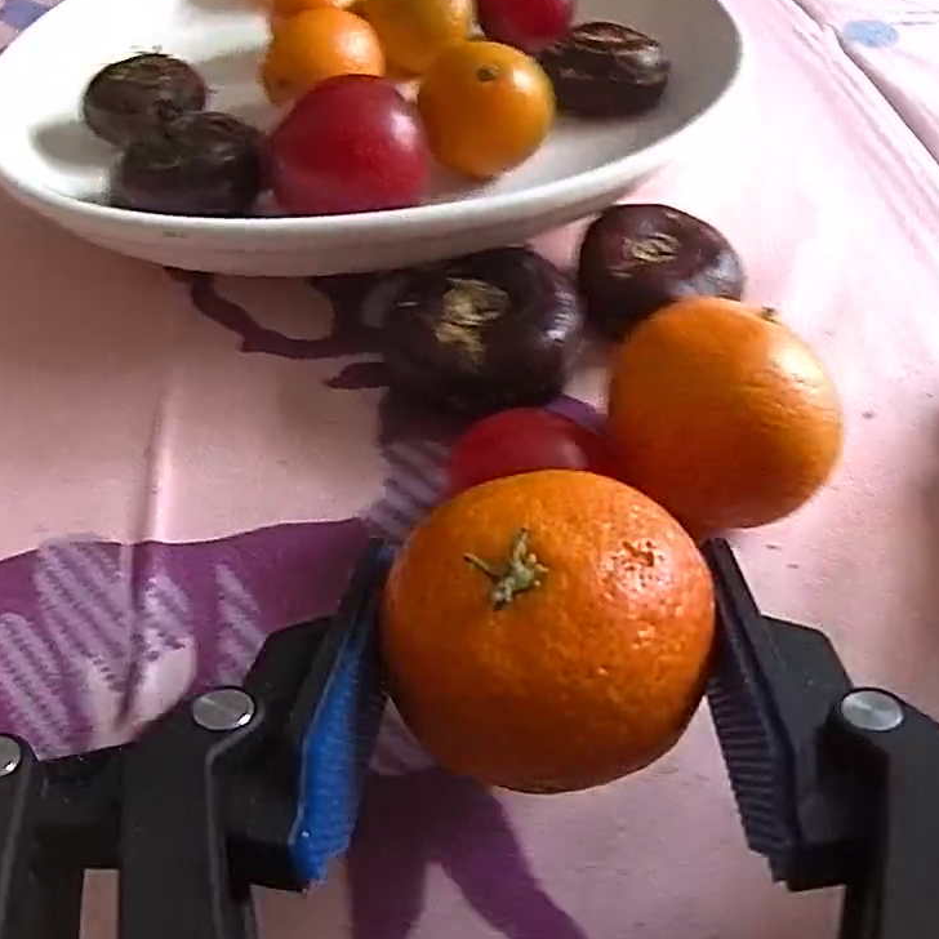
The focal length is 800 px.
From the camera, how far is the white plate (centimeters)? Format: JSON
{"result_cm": 29.0}

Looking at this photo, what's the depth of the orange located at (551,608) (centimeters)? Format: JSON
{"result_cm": 9.0}

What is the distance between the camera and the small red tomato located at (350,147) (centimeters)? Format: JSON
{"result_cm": 16.9}

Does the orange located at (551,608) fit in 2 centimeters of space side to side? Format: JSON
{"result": false}

